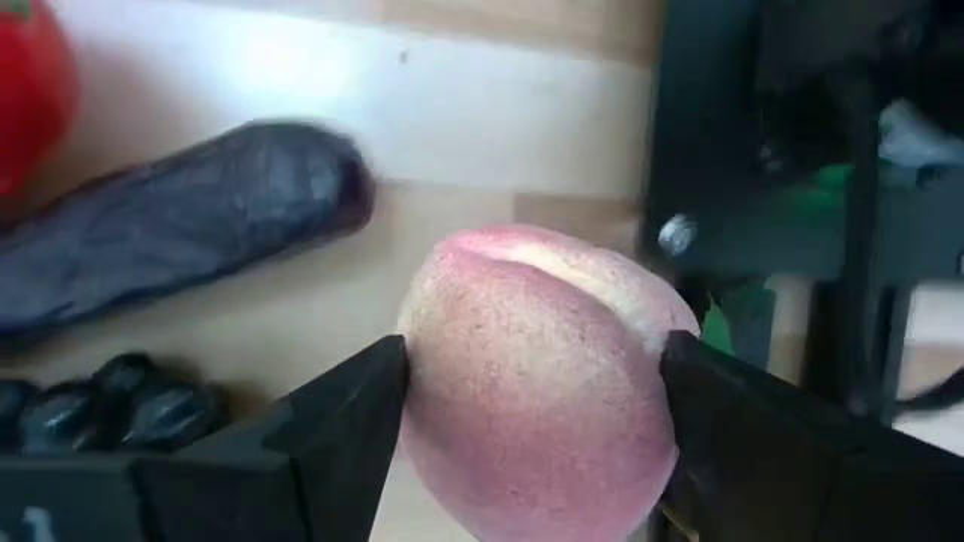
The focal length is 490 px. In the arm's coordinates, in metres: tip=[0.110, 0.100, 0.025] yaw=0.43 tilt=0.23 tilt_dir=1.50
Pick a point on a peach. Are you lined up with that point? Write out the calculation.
Peach: at (544, 375)
Going straight down, the gripper lands at: (530, 356)
Error right in the picture ~ -0.001 m
Error up in the picture ~ 0.002 m
Picture right, in the arm's axes = (cos(yaw), sin(yaw)) = (cos(0.43), sin(0.43)) = (0.909, 0.417)
Picture up, in the arm's axes = (-sin(yaw), cos(yaw)) = (-0.417, 0.909)
Move = error right * picture right + error up * picture up = -0.001 * (0.909, 0.417) + 0.002 * (-0.417, 0.909) = (-0.002, 0.001) m
Goal = tip + move = (0.110, 0.100) + (-0.002, 0.001) = (0.108, 0.101) m
Length of the move = sqrt((-0.002)**2 + 0.001**2) = 0.002 m
Lined up (within 0.02 m)? 0.002 < 0.02, so yes
